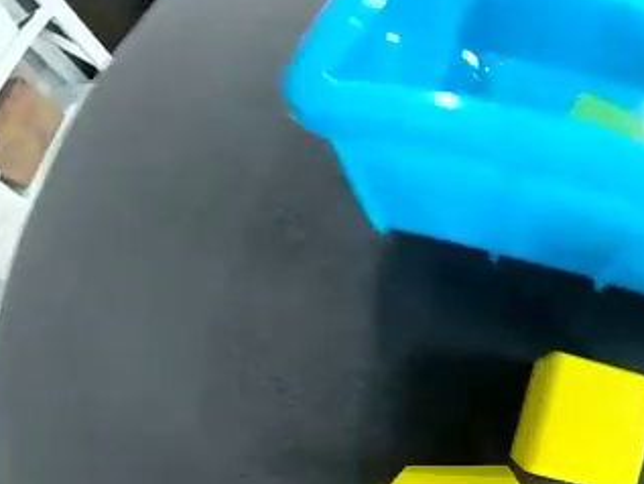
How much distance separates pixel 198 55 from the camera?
0.700ft

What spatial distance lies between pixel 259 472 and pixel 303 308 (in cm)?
5.7

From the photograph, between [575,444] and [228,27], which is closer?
[575,444]

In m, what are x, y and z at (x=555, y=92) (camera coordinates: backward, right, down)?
(-0.138, 0.082, -0.061)

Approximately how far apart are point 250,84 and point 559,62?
0.133m

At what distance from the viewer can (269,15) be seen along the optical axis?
0.688 feet

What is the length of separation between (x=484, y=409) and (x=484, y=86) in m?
0.116

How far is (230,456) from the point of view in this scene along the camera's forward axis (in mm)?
132

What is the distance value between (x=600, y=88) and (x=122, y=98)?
0.239 m

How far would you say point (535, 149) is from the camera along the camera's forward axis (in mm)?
64

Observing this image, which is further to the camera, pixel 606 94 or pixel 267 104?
pixel 267 104

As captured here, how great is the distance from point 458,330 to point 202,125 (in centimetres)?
14.4

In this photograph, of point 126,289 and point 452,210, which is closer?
point 452,210

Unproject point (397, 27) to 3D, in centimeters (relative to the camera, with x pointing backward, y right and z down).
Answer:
(-9.9, 1.5, -5.5)

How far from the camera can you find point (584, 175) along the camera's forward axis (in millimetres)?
61

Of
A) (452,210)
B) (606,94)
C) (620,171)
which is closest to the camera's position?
(620,171)

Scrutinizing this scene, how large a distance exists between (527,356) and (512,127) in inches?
3.15

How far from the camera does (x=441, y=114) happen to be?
0.069 metres

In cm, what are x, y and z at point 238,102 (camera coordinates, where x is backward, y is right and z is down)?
(-18.8, -4.1, -6.4)

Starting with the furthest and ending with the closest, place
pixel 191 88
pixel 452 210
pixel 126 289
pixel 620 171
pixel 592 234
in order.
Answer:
pixel 191 88, pixel 126 289, pixel 452 210, pixel 592 234, pixel 620 171

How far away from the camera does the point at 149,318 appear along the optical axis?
0.161m

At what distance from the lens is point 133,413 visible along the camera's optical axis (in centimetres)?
15.0

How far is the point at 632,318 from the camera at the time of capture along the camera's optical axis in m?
0.108
